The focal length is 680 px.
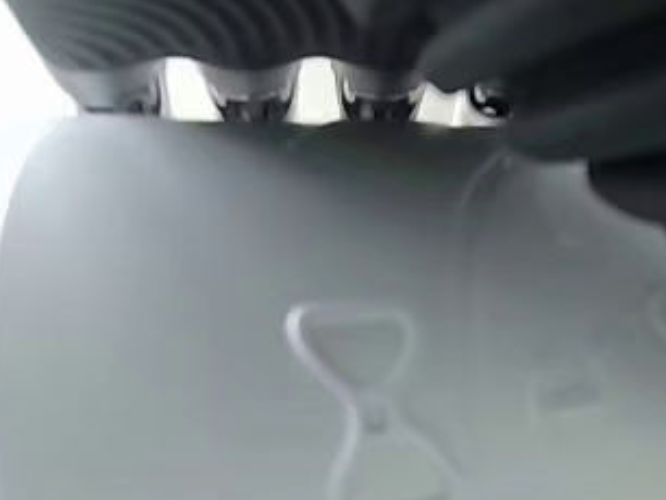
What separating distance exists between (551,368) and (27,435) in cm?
5.6

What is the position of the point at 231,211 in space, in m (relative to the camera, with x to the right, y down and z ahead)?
(-0.012, -0.004, 0.080)

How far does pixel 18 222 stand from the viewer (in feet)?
0.25

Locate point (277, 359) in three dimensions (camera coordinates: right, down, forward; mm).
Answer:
(-6, 12, 71)

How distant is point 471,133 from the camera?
97 mm

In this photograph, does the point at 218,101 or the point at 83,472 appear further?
the point at 218,101

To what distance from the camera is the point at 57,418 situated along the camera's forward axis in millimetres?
64

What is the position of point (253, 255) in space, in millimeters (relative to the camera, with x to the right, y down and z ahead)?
(-9, 1, 77)

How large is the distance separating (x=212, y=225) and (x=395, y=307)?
0.075 ft

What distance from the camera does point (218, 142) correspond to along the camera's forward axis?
0.09 metres

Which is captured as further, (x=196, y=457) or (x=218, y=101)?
(x=218, y=101)

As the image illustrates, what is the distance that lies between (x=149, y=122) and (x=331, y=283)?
33 mm

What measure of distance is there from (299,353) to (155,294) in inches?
0.64

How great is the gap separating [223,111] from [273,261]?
0.097 feet

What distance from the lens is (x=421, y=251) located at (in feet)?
0.26

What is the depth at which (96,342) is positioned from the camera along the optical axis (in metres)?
0.07

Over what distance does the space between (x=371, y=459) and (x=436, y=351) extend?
0.55 inches

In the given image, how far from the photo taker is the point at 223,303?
7.3cm

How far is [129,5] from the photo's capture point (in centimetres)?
7.8

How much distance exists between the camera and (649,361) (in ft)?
0.27
